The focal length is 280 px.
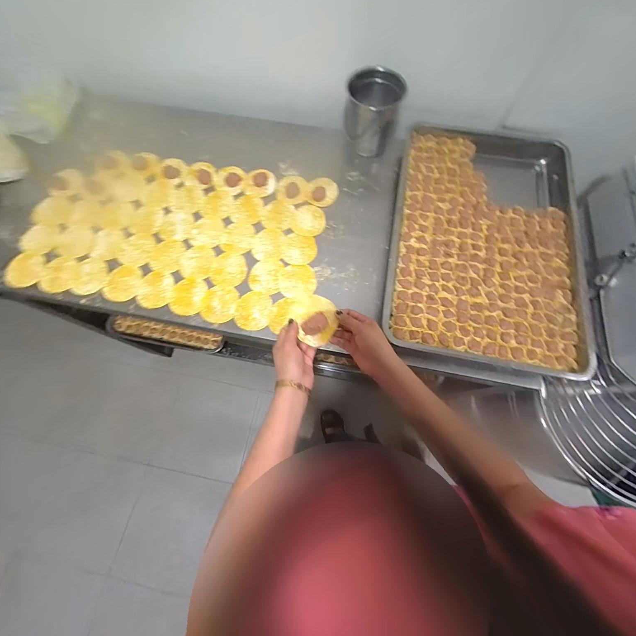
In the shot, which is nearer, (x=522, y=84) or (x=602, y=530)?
(x=602, y=530)

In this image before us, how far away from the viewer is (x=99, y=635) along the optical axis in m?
1.02

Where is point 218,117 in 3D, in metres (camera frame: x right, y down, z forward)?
(-0.276, -0.554, 0.785)

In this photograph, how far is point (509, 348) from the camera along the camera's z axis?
538 mm

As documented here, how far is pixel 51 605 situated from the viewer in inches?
40.90

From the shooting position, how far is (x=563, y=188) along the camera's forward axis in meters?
0.66

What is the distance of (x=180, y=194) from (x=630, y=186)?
1.03 metres

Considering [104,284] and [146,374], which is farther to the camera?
[146,374]

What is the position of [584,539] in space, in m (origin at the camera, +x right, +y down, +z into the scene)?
(0.189, 0.157, 0.201)

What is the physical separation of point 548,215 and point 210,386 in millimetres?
1341

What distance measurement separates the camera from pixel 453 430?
0.38m

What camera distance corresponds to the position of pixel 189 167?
2.339 feet

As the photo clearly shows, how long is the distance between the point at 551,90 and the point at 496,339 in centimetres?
100.8

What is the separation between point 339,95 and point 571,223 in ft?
2.03

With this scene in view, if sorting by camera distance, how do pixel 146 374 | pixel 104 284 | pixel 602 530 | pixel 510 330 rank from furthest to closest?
1. pixel 146 374
2. pixel 104 284
3. pixel 510 330
4. pixel 602 530

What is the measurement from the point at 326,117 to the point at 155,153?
0.46m

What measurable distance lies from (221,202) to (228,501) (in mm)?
622

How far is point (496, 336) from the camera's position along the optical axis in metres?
0.55

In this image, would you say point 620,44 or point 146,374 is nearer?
point 620,44

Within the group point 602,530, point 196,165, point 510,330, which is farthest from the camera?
point 196,165

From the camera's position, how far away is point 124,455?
1.24 metres

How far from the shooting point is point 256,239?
651mm

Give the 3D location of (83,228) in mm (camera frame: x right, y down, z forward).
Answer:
(-545, -208, 657)
